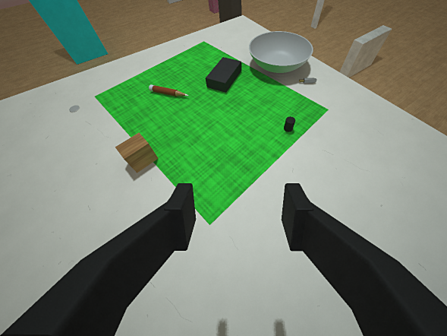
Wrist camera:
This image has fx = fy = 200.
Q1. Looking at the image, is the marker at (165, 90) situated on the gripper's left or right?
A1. The answer is left.

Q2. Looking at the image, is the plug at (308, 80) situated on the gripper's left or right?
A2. The answer is right.

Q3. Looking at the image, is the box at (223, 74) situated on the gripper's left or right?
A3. The answer is left.

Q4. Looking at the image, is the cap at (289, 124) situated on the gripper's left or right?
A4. The answer is right.

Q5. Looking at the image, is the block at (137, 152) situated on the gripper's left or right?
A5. The answer is left.

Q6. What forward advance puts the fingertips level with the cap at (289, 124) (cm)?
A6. Looks like 26.8 cm.

